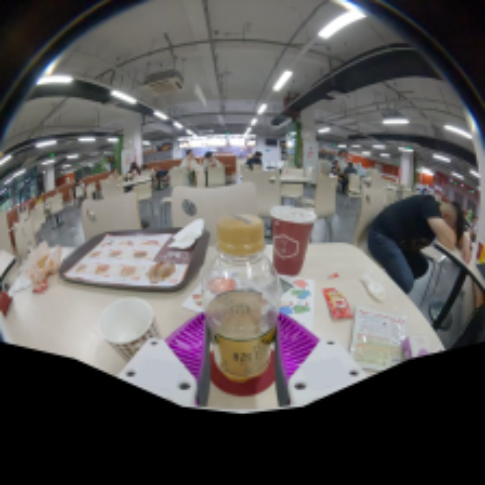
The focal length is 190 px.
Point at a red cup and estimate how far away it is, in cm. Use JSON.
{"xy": [293, 234], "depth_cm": 32.9}
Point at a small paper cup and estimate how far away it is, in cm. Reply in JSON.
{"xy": [128, 325], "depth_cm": 20.6}
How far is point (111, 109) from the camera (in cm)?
365.7
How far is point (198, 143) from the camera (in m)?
6.958
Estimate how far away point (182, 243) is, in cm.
46.6
